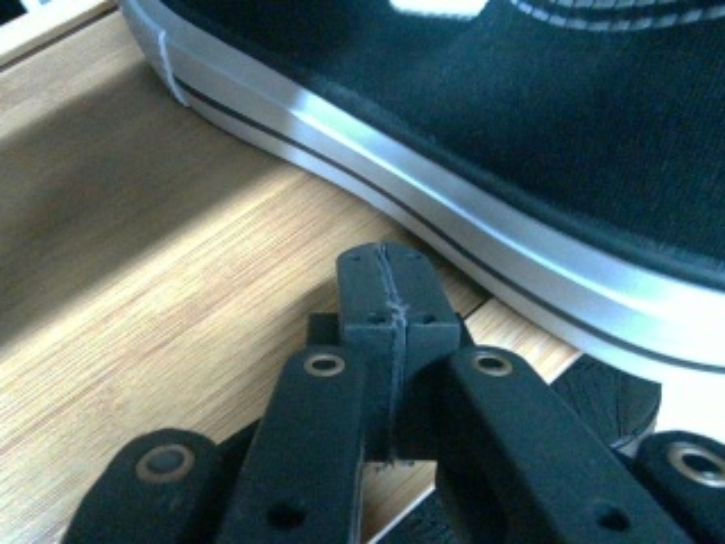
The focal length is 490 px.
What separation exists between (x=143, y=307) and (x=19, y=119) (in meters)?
0.101

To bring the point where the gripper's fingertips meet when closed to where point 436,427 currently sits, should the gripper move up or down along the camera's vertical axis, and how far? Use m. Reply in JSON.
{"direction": "down", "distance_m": 0.018}

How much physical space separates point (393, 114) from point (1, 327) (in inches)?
4.52

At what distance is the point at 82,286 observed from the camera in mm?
127

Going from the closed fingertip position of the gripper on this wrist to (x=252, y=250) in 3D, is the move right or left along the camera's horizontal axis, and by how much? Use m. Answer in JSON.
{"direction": "left", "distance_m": 0.032}

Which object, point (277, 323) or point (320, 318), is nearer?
point (320, 318)

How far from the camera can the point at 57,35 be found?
18.7 centimetres

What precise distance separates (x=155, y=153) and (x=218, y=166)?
0.077 ft

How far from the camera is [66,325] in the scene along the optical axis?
0.121 m

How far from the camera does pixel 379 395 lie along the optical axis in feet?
0.266

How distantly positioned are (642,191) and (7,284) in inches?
6.24

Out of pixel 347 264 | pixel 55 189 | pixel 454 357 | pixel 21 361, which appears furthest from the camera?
pixel 55 189

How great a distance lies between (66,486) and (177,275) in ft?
0.177

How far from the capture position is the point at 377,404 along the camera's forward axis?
8.1 centimetres

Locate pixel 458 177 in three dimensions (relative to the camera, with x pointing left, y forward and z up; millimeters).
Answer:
(-22, 113, 21)

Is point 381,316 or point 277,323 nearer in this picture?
point 381,316

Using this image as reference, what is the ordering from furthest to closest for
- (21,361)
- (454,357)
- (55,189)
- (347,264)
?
(55,189) > (21,361) > (347,264) > (454,357)

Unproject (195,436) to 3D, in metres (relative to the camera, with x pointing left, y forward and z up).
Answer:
(0.021, 0.060, -0.020)

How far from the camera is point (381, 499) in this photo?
83mm

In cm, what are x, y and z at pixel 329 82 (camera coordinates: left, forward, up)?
(0.8, 12.3, 4.7)

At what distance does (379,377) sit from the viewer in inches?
3.17

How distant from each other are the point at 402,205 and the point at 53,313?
0.095m

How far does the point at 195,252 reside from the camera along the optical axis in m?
0.130

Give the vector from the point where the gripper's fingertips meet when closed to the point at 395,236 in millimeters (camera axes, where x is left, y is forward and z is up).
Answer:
(-6, 14, 17)

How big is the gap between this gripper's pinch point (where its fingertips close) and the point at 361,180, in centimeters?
3.5

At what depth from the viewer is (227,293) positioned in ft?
0.401

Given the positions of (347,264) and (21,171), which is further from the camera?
(21,171)
